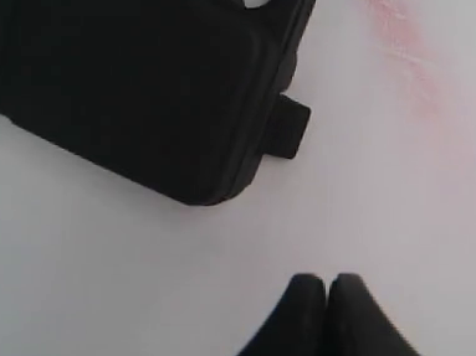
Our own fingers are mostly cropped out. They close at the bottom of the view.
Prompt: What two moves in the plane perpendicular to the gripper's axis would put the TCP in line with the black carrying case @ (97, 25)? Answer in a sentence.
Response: Aligning the claw with the black carrying case @ (97, 25) in the gripper frame takes 3.7 inches left and 1.7 inches up.

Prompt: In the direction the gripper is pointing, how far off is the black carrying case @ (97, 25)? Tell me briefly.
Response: 6.7 inches along the approach axis.

